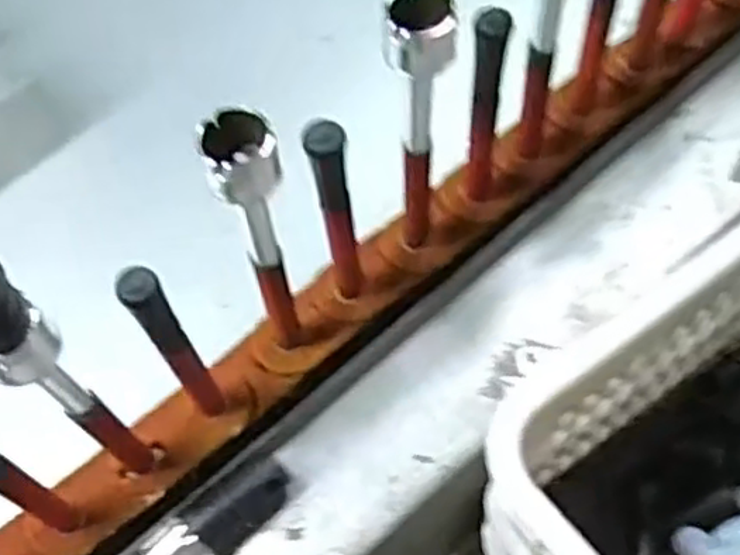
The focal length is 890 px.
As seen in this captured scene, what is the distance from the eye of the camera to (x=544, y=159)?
1.975ft

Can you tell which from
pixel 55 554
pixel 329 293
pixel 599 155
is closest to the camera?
pixel 55 554

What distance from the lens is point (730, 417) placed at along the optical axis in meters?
0.627

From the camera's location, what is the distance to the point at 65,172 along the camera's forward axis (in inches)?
27.13

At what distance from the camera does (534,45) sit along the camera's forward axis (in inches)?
20.76

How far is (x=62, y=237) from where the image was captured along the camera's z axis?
70.0 centimetres

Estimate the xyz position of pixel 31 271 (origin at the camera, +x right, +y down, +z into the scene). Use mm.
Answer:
(-258, -2, 697)

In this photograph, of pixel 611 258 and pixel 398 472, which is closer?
pixel 398 472

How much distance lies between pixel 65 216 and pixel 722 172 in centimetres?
47.9

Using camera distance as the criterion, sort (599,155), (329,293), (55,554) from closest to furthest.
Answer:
(55,554), (329,293), (599,155)

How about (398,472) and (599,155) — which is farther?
(599,155)

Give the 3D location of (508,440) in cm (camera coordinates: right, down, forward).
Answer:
(6.5, 7.7, 40.9)

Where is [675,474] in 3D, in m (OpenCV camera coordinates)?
(0.224, 0.144, 0.629)

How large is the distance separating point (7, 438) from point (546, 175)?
463 millimetres

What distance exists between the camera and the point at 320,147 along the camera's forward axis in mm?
442

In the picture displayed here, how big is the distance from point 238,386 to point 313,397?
45mm

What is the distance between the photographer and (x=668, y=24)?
2.078ft

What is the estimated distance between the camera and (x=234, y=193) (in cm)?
40.0

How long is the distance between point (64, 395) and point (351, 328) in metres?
0.189

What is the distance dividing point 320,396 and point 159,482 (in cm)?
10.8

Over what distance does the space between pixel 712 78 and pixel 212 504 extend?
470 millimetres

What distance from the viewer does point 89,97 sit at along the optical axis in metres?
0.736
